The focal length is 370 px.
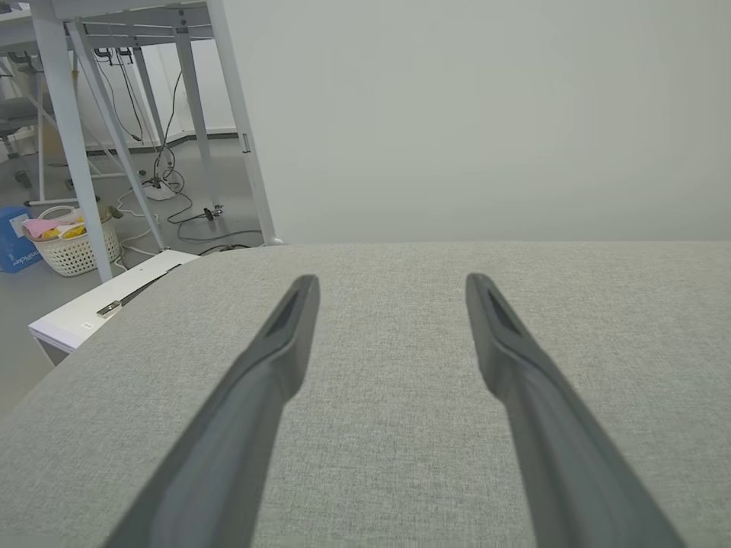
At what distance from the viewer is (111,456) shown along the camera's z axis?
0.25m

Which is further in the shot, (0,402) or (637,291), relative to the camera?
(0,402)

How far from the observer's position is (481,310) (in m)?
0.09

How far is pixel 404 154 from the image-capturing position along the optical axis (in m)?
0.64

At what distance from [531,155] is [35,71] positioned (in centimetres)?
271.0

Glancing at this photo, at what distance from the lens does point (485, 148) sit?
23.75 inches

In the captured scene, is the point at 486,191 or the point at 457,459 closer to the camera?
the point at 457,459

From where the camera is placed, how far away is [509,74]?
1.765 feet

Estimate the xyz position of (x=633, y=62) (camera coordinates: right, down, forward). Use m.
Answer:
(0.382, -0.302, 0.497)

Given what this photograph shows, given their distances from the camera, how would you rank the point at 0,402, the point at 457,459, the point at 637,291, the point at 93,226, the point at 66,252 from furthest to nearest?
the point at 66,252
the point at 93,226
the point at 0,402
the point at 637,291
the point at 457,459

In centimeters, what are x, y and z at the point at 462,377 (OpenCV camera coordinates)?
(7.0, 7.4, 26.5)

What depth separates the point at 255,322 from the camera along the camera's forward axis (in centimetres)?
34.9

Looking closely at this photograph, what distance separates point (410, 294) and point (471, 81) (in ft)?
1.28

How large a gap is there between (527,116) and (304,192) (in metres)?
0.41

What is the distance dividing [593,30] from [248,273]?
569 mm

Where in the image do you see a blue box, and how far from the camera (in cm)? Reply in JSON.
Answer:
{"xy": [4, 240], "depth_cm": 133.3}

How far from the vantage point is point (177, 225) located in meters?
1.61

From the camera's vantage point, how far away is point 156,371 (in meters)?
0.31
